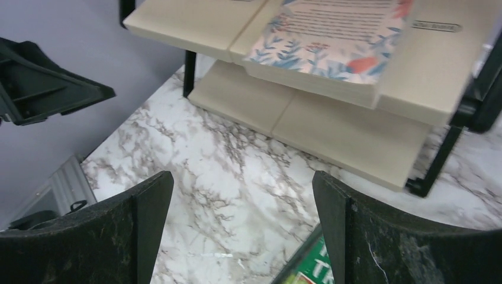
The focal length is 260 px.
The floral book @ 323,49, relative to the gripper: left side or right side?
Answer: My answer: right.
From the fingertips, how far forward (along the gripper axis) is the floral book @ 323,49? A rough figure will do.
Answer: It's 0.12 meters.
